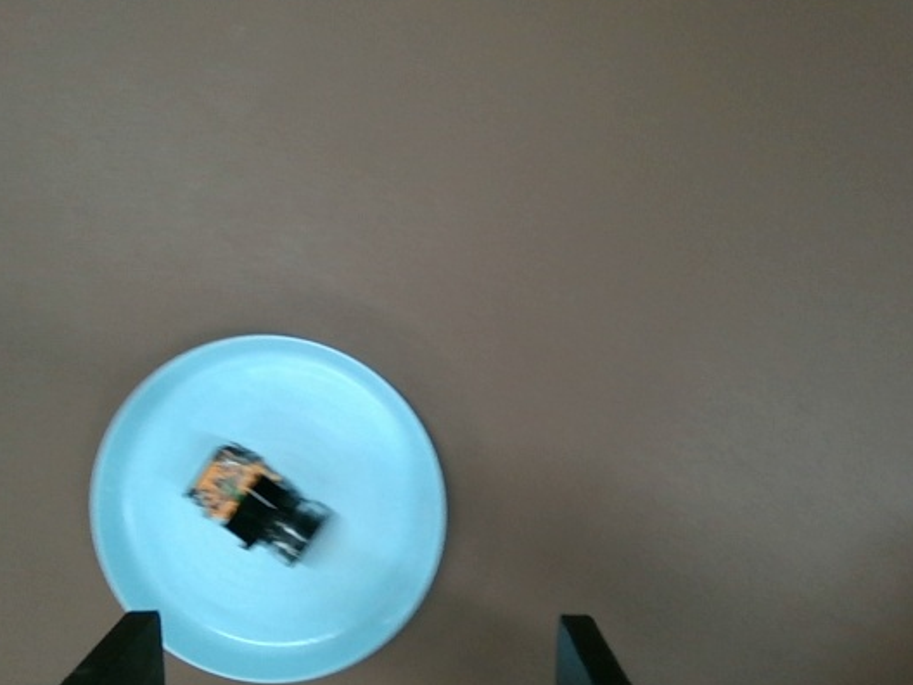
The left/right displacement of the light-blue plate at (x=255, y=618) relative to the tool tip is 72 mm to the left.
Measured along the approach axis, the fingertips are short of the light-blue plate by 203 mm.
